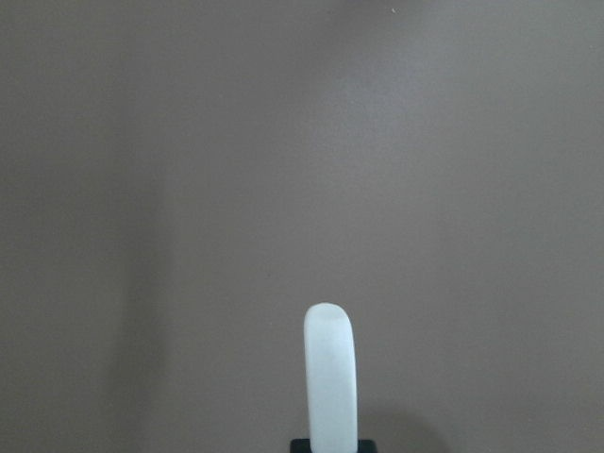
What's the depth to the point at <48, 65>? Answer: 27.6 cm
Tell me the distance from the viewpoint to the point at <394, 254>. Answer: 32.5 cm
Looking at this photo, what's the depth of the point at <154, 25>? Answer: 29.9 cm
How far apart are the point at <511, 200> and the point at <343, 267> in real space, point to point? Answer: 16.0 cm
